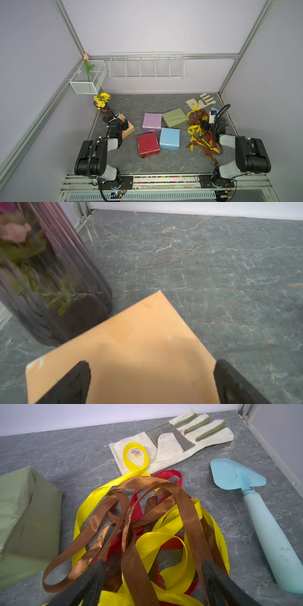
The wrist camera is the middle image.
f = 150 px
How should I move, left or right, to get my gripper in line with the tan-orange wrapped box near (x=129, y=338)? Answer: Left.
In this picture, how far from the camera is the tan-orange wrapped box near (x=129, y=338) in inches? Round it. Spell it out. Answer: Five inches.
